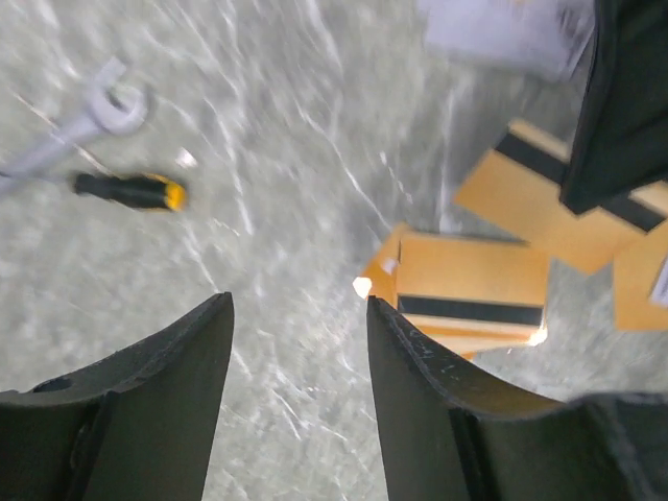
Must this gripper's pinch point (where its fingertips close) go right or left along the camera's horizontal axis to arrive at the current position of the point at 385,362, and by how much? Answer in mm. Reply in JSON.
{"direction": "right", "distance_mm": 24}

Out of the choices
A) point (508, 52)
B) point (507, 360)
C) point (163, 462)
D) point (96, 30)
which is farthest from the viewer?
point (96, 30)

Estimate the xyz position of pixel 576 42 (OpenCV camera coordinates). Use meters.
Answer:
(0.136, -0.117, 0.256)

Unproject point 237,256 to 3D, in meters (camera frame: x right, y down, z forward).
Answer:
(-0.068, 0.004, 0.313)

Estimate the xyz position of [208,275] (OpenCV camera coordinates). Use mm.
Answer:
(-90, 18, 319)

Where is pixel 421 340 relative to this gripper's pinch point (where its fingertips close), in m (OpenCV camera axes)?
(0.032, 0.002, -0.044)

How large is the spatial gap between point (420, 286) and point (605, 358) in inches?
4.62

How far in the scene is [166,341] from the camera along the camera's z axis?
0.098m

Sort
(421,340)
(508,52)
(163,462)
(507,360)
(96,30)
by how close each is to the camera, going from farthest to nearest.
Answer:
(96,30), (507,360), (508,52), (421,340), (163,462)

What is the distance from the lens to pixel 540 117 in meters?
0.266

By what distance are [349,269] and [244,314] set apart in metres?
0.082

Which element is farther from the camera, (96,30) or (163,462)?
(96,30)

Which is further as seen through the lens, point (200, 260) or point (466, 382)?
point (200, 260)

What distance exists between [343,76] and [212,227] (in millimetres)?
134

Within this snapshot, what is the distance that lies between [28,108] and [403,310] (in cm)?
31.8

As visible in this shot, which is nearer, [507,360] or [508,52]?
[508,52]

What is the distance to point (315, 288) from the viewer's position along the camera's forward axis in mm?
304

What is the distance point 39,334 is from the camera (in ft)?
1.168

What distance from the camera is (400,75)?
0.278 m

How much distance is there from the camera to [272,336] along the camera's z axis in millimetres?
314

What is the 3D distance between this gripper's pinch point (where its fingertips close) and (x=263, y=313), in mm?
171

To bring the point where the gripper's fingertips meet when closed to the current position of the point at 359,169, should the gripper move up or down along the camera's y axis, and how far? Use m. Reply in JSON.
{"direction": "up", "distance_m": 0.070}

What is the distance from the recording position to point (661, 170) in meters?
0.186

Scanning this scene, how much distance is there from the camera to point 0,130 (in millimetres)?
341

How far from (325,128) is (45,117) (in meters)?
0.218

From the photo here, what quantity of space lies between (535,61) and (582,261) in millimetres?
118

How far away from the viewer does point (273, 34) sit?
29.1 centimetres
